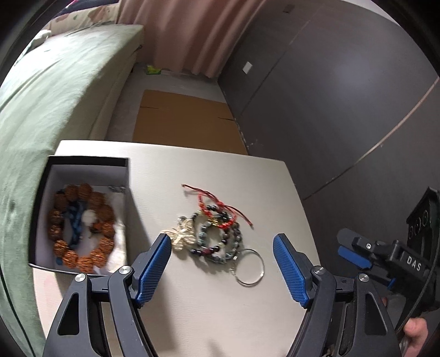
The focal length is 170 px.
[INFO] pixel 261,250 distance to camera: 9.0in
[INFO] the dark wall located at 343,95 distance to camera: 17.9in
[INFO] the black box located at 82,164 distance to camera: 5.2in
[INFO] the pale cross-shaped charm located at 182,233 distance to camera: 7.7in
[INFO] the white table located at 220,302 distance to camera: 6.7in
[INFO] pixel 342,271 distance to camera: 18.6in
